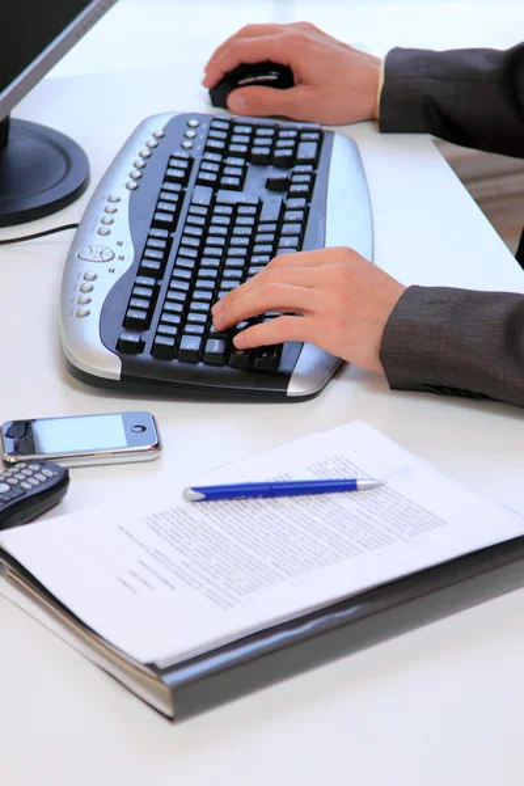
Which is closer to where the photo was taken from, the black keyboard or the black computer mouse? black keyboard
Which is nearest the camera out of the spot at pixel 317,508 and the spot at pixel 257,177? spot at pixel 317,508
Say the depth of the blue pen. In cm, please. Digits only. 106
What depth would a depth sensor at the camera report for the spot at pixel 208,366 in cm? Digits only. 120
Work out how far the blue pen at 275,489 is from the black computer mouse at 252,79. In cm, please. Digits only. 70
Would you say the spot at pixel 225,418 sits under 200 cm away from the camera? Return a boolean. True
